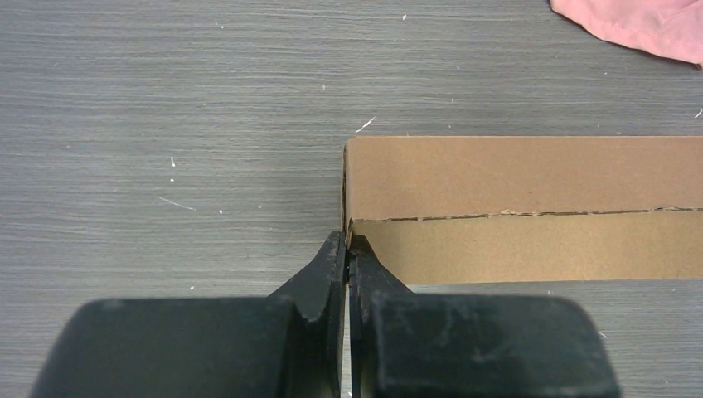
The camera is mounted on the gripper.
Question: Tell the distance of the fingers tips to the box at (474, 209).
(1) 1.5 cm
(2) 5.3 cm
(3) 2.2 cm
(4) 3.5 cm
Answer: 2

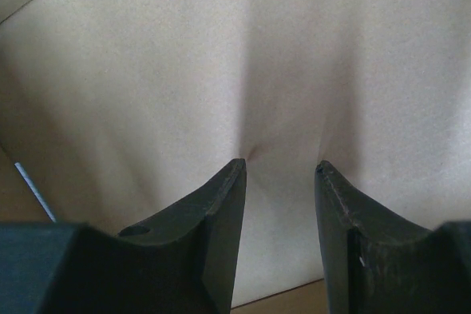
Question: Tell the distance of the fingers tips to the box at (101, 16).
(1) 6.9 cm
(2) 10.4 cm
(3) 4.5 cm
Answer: 2

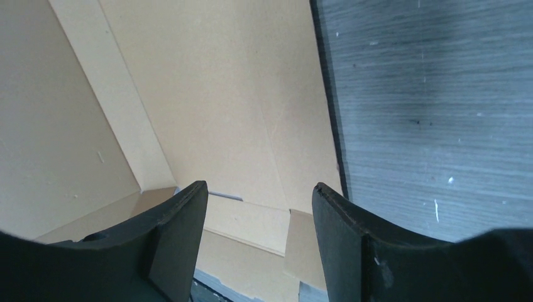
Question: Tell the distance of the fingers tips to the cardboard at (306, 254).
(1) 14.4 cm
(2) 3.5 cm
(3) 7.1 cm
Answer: 1

